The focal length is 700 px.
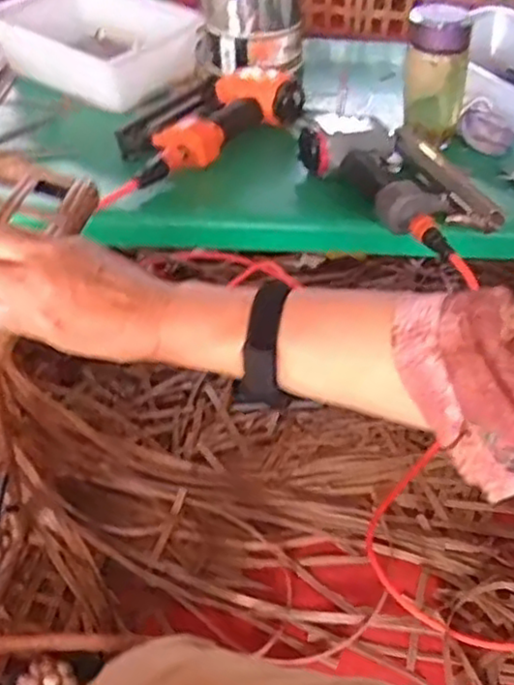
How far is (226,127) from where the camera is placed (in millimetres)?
990

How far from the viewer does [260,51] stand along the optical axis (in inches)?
42.72

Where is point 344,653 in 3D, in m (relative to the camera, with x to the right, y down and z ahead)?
(0.116, 0.424, 0.896)

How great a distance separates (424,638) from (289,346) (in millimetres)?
655

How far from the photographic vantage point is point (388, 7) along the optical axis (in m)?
1.461

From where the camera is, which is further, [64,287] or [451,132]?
[451,132]

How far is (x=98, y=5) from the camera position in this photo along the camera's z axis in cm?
117.9

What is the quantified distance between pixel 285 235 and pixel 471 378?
1.707 ft

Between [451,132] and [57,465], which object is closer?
[451,132]

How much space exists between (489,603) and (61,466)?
67.3 cm

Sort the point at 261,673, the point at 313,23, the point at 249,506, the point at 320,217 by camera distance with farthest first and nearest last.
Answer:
the point at 313,23
the point at 249,506
the point at 320,217
the point at 261,673

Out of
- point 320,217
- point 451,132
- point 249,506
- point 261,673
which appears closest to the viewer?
point 261,673

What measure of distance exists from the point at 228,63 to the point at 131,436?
587 millimetres

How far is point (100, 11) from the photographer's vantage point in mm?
1187

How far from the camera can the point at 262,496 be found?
1098 mm

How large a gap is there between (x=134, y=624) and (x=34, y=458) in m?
0.292

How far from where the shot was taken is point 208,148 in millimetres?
905

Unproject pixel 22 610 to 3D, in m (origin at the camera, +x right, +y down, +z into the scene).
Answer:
(-0.329, 0.384, 1.000)

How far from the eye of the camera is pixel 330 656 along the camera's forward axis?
895mm

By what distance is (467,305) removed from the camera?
1.273ft

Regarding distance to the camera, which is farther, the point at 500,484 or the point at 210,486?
the point at 210,486

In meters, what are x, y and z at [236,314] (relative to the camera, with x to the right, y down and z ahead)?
(-0.011, -0.015, 0.452)

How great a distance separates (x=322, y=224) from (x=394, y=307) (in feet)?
1.450
